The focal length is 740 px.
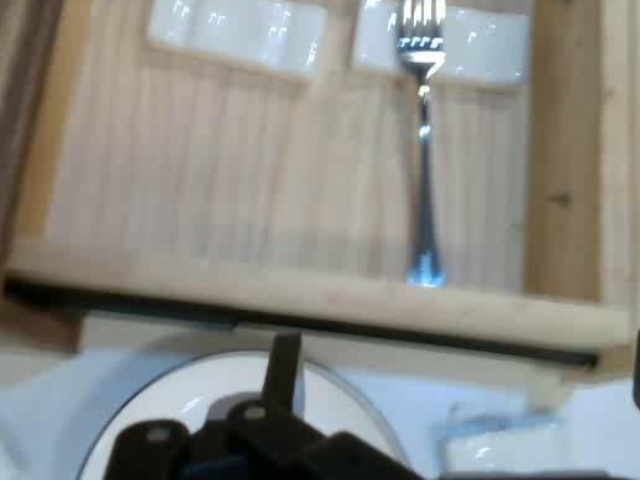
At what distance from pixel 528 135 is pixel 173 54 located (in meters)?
0.225

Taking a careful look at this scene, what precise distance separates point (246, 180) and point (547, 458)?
0.235 meters

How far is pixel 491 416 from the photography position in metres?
0.434

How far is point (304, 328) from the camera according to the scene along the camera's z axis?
38.5 centimetres

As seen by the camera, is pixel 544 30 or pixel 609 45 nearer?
pixel 609 45

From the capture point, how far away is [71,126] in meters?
0.453

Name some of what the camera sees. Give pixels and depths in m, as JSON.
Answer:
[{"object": "fork", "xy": [424, 74], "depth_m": 0.452}]

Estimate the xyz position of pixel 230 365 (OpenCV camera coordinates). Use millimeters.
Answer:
(-49, 69, 413)

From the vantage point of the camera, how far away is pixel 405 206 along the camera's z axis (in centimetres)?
44.5

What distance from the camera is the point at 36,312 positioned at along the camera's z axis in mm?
376

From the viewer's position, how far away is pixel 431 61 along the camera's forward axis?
0.448m

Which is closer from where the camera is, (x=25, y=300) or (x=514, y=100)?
(x=25, y=300)

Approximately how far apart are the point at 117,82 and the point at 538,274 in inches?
10.88

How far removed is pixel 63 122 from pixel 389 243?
0.210 metres

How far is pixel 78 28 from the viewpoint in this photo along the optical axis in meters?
0.471

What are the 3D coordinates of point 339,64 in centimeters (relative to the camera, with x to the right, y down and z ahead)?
(1.2, -11.1, 46.8)

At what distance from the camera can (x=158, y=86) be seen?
461 mm

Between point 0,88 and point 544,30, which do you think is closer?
point 0,88
